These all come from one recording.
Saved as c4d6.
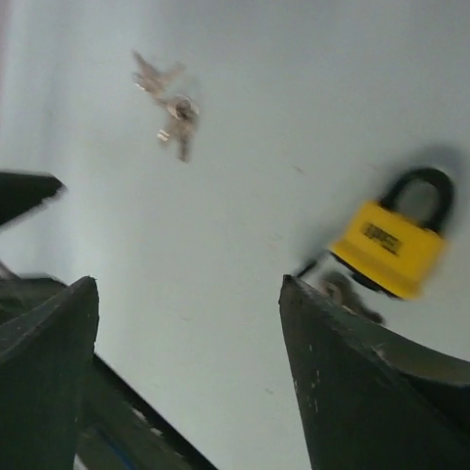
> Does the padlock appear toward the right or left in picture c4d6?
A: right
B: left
A
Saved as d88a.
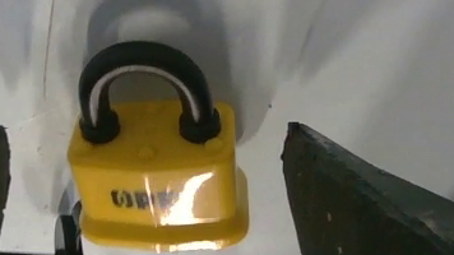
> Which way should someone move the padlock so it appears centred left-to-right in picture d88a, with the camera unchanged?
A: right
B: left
A
